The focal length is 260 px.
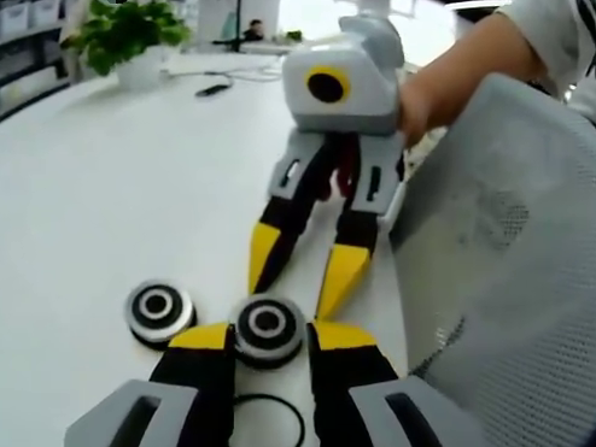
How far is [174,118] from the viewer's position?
0.385 metres

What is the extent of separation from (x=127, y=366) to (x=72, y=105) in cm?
75.9

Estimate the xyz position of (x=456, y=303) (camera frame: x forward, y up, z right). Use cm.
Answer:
(16.8, -6.4, 12.7)

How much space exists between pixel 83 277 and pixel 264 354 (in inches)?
5.77

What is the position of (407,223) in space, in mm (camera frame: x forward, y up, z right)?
(248, -1, 113)

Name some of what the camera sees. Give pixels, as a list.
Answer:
- loose black rubber ring (264,431)

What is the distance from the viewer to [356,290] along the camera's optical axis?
0.180 metres

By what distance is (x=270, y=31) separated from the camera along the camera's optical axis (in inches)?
135.40

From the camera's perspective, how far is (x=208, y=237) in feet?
0.646

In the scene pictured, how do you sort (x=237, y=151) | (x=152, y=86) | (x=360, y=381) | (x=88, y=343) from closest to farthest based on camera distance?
(x=360, y=381), (x=88, y=343), (x=237, y=151), (x=152, y=86)

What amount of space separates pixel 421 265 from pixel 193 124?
0.377 metres

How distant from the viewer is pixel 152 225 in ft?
0.639

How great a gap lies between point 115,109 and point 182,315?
53.9cm

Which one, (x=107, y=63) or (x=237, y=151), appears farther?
(x=107, y=63)

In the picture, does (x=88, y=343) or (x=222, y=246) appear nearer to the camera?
(x=88, y=343)

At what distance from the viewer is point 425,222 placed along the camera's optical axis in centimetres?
22.9

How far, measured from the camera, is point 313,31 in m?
3.432

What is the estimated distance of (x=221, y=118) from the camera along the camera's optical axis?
15.73 inches
